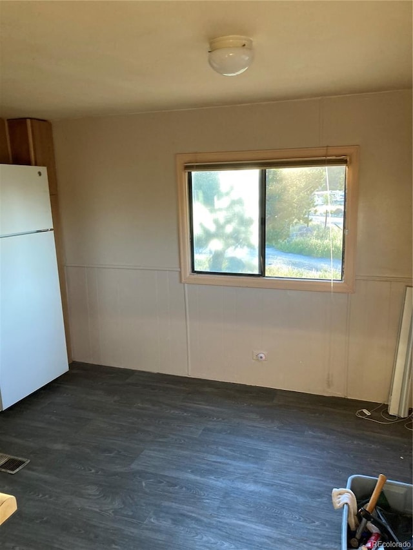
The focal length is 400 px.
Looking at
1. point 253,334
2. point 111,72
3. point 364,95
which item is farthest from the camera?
point 253,334

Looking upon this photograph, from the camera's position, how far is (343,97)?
9.32 ft

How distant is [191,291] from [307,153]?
147cm

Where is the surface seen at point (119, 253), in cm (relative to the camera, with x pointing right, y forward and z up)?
(-80, 371, 20)

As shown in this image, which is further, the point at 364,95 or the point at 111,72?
the point at 364,95

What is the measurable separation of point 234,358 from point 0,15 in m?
2.84

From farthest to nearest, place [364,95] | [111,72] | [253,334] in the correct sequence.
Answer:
1. [253,334]
2. [364,95]
3. [111,72]

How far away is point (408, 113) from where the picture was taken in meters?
2.71

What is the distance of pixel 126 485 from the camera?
7.72ft

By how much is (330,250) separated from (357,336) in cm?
69

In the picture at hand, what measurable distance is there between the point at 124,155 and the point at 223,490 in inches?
106

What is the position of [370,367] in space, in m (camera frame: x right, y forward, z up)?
(1.27, 3.14, -0.72)

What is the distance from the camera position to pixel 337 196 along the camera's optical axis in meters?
3.01

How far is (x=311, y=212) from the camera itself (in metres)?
3.10

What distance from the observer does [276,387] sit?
344cm

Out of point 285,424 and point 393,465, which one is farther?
point 285,424

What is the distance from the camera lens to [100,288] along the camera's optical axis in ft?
12.6

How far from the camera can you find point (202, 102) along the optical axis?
3.00 m

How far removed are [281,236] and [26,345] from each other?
86.7 inches

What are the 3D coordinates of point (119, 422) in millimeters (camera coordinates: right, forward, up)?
(-649, 3004, -1097)

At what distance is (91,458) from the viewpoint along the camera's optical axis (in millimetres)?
2598

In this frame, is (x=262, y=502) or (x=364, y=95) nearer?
(x=262, y=502)

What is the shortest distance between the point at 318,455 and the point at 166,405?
4.01 feet
